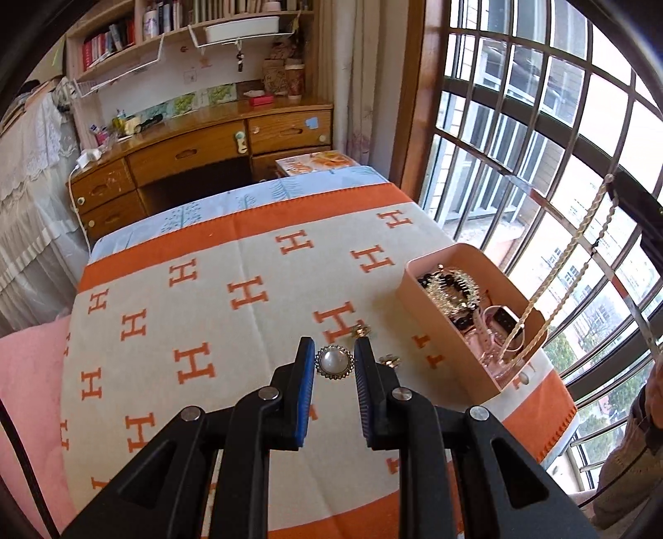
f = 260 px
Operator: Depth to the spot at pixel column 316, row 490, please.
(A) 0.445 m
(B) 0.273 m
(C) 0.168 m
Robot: C
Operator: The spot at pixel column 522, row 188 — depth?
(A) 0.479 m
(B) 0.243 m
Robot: A
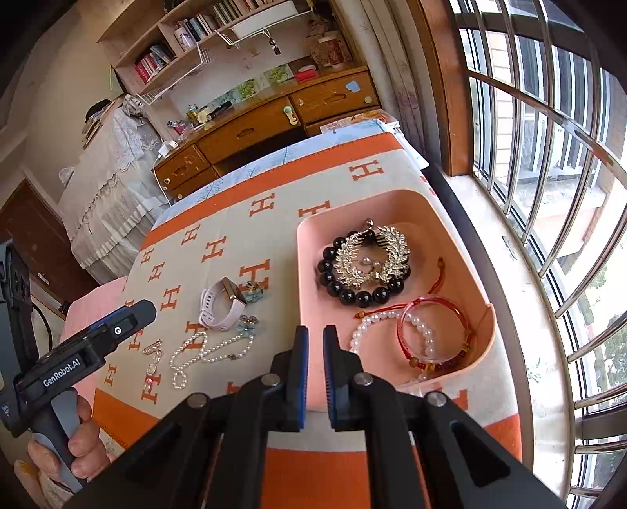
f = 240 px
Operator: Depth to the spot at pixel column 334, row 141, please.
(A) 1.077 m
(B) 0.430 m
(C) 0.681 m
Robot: B
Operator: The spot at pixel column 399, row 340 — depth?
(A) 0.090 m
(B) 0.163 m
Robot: B
